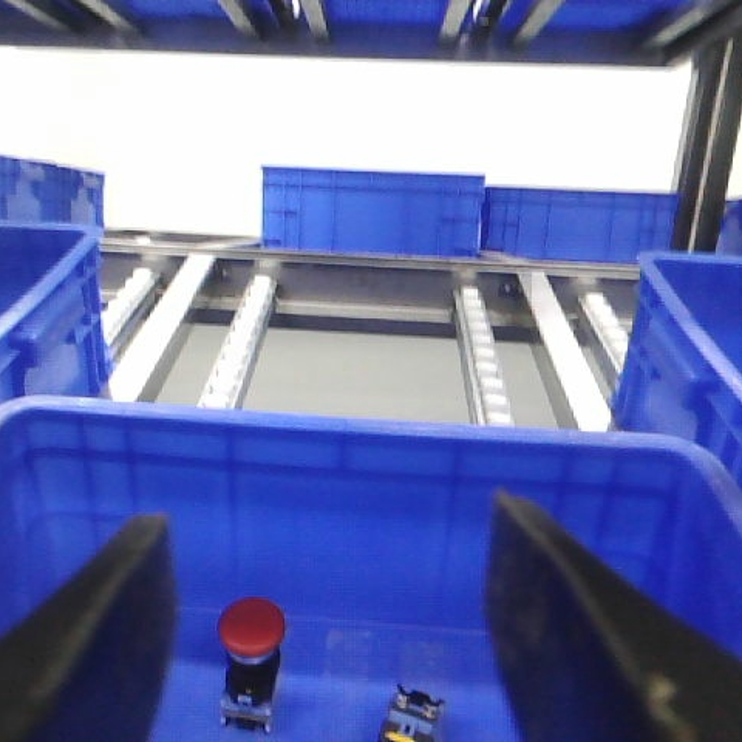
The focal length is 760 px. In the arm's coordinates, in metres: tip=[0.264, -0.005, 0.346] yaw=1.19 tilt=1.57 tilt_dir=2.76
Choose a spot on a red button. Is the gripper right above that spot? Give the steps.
Red button: at (251, 631)
Going straight down, the gripper lands: below the image
Error right in the image ≈ -0.035 m
Error up in the image ≈ 0.251 m
Image right, in the arm's axes = (cos(yaw), sin(yaw)) = (cos(1.19), sin(1.19)) = (0.372, 0.928)
Image up, in the arm's axes = (-sin(yaw), cos(yaw)) = (-0.928, 0.372)
Move = error right × image right + error up × image up = -0.035 × (0.372, 0.928) + 0.251 × (-0.928, 0.372) = (-0.246, 0.061) m
New position = tip + move = (0.264, -0.005) + (-0.246, 0.061) = (0.018, 0.056) m
Distance to move = √((-0.246)² + 0.061²) = 0.253 m
Lined up (within 0.02 m)? 0.253 ≥ 0.02, so no
